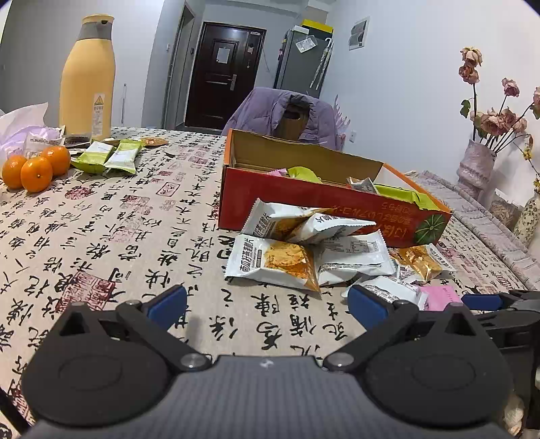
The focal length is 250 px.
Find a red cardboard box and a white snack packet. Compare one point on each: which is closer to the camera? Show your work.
Red cardboard box: at (405, 224), depth ≈ 29.7 cm
White snack packet: at (270, 261), depth ≈ 22.6 cm
Depths: 22.6 < 29.7
Answer: white snack packet
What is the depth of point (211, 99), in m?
4.26
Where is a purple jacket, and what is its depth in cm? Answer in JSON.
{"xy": [261, 110], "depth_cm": 116.8}
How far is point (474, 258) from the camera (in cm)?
35.3
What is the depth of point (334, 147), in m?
1.28
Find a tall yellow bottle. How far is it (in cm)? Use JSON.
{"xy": [88, 72], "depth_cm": 35.6}
